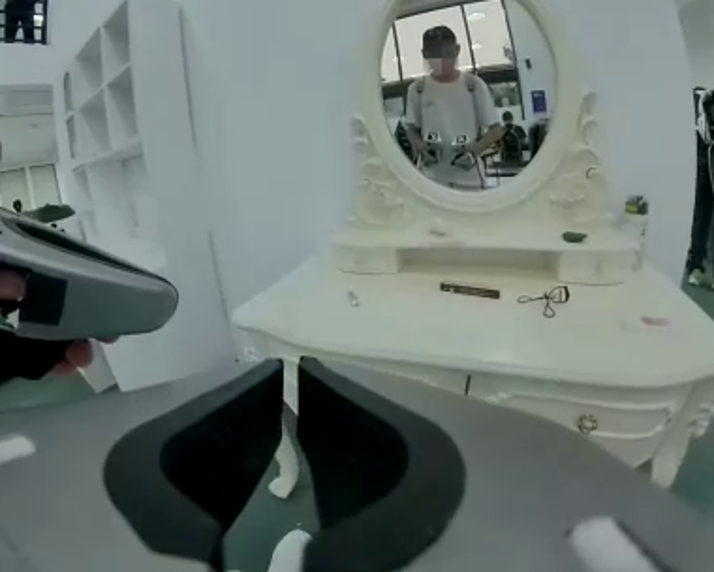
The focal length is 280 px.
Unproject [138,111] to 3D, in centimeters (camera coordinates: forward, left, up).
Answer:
(70.0, 78.6, 61.0)

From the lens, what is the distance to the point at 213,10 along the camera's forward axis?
679mm

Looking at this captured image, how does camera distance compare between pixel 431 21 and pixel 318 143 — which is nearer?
pixel 431 21

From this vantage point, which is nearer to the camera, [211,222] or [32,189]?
[211,222]

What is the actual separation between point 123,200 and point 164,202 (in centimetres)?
66.0

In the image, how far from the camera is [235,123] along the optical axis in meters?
0.87

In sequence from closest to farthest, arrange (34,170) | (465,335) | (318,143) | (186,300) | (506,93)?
(465,335) < (506,93) < (318,143) < (186,300) < (34,170)

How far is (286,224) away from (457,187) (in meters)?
0.59

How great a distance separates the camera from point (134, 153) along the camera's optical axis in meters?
0.91

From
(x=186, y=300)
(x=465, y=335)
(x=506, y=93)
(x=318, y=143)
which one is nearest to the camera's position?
(x=465, y=335)

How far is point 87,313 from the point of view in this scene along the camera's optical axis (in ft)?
0.27

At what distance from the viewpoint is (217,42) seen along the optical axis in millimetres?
742

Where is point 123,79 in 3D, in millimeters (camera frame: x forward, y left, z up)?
(713, 957, 828)

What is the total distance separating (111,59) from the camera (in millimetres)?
679

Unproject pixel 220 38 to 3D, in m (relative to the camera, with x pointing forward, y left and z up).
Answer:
(0.729, 0.489, 0.933)

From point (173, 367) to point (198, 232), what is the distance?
1.964 feet

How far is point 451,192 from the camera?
71.0 cm

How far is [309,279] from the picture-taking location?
75.8 cm

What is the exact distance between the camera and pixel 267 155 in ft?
2.92

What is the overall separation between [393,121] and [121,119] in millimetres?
1180

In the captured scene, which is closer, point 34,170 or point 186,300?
point 186,300

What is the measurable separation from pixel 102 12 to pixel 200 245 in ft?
5.58

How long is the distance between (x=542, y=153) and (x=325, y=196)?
24.69 inches
